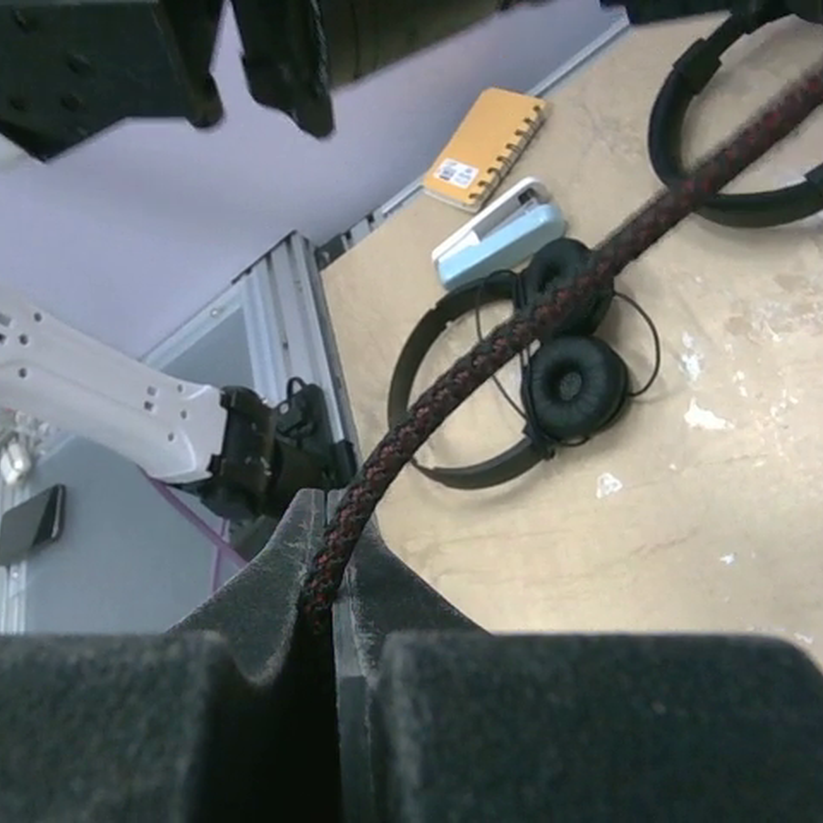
Which way would a fan aimed from the tan notebook at the headphones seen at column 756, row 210 push the air, left or right as seen by the camera?
right
If you counted objects on each side of the photo's vertical midline, which side's count, right or left, would include the round padded earcup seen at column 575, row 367?
right
Suppose the image were accidentally flipped horizontally. Would the round padded earcup then show up to the left or right of the headphones?
right
